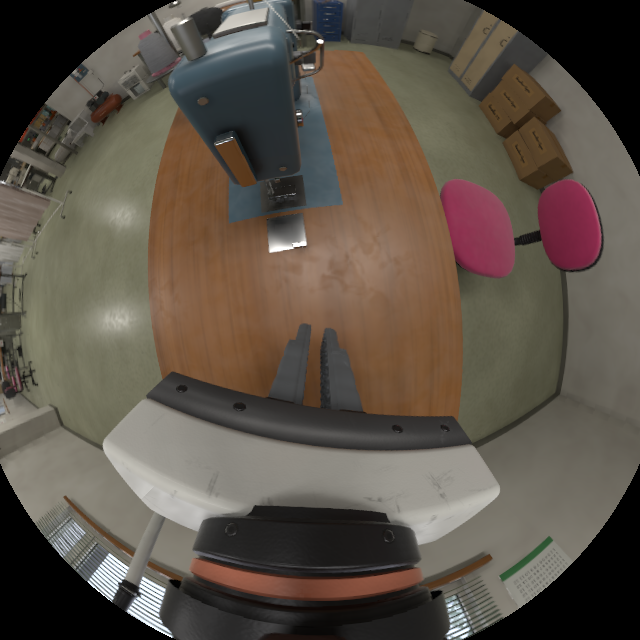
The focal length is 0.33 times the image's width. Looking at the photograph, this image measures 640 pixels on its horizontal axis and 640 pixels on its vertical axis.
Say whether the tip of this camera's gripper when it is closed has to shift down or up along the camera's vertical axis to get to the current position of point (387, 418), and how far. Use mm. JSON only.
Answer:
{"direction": "down", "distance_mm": 22}

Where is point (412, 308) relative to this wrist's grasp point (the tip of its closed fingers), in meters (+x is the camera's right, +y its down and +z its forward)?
(0.144, -0.034, 0.092)

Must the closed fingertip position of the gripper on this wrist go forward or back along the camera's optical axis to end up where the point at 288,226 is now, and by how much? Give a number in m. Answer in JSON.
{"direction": "forward", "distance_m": 0.081}

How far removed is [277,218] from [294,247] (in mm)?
57

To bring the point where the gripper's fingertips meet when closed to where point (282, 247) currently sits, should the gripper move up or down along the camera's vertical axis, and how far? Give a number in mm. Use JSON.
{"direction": "up", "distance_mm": 122}

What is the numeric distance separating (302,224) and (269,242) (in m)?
0.055

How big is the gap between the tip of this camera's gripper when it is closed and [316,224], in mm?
178

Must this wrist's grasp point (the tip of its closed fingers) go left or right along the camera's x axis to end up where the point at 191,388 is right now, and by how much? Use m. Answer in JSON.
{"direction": "left", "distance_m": 0.044}

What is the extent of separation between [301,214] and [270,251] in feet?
0.239

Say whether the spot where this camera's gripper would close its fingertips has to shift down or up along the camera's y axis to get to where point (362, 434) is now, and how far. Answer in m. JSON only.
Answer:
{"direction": "down", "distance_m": 0.022}

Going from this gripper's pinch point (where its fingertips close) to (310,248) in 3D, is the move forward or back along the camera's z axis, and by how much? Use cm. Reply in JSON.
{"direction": "forward", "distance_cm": 8.5}

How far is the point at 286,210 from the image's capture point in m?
0.288

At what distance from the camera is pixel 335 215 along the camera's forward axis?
28.9cm

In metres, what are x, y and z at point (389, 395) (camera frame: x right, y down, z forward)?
(0.110, 0.120, 0.308)

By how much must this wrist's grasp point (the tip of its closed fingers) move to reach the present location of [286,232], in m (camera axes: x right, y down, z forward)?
(-0.045, -0.145, 0.082)

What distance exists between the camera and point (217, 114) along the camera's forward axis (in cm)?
8.7

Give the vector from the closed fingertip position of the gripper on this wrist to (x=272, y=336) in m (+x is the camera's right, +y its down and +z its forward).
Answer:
(-0.065, 0.007, 0.093)

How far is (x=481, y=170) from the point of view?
98.5 centimetres

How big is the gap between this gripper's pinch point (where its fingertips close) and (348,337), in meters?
0.104

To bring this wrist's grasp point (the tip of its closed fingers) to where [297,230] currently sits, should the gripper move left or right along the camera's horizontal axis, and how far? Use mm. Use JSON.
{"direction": "left", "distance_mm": 29}
